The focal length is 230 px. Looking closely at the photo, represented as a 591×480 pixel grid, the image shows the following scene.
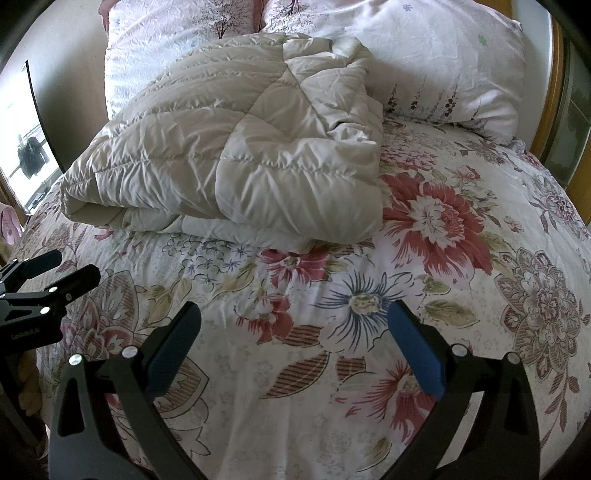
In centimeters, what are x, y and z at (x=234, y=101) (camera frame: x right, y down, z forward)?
(-3.9, -9.3, 12.7)

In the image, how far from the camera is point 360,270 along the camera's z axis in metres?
0.142

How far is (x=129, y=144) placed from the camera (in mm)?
106

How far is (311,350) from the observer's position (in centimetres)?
11.3

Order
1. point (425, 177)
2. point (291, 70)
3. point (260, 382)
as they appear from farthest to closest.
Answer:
point (425, 177) → point (291, 70) → point (260, 382)

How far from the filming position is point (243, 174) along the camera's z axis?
105mm

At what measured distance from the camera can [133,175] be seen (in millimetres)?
104

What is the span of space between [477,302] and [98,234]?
1.141 ft

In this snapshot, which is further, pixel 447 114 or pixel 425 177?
pixel 447 114

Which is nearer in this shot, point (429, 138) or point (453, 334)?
point (453, 334)

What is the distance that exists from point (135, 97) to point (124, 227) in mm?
124

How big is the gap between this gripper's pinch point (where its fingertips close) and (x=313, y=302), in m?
0.011

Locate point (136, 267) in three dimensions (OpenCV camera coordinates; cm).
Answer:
(-12.7, 2.1, 15.2)

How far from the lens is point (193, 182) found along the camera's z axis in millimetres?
107

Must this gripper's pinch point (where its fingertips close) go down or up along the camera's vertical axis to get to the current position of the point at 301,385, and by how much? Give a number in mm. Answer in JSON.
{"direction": "down", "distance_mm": 38}

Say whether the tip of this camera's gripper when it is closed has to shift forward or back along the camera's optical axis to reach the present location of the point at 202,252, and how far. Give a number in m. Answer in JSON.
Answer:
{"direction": "forward", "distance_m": 0.028}

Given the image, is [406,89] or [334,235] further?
[406,89]

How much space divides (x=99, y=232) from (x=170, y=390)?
18.8cm

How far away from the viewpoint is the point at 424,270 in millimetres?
137

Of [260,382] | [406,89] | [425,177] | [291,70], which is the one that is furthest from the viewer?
[406,89]

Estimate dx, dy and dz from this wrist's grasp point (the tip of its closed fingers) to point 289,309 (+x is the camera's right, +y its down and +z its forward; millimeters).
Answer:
(-3, 3, 0)

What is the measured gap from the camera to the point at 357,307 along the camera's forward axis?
0.127 m

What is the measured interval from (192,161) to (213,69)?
4.48 inches

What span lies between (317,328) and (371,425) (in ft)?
0.210

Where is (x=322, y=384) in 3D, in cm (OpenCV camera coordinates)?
(1.5, 7.3, 10.0)

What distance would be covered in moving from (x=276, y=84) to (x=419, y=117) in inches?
11.21

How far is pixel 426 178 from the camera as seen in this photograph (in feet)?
0.648
